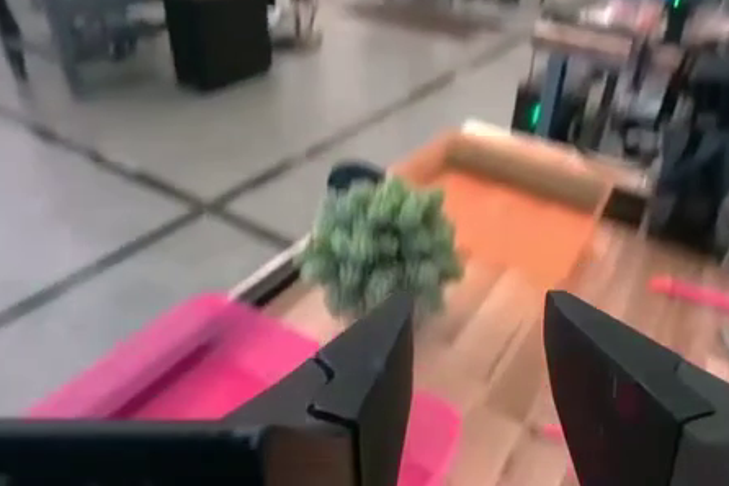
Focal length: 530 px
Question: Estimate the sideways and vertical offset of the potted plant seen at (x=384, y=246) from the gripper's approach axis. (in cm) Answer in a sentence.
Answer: Aligning the claw with the potted plant seen at (x=384, y=246) in the tool frame takes 5.7 cm left and 11.1 cm down.

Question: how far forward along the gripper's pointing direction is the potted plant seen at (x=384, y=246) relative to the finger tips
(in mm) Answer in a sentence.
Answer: Ignoring sideways offset, the potted plant seen at (x=384, y=246) is ahead of the fingertips along the gripper's pointing direction by 312 mm.

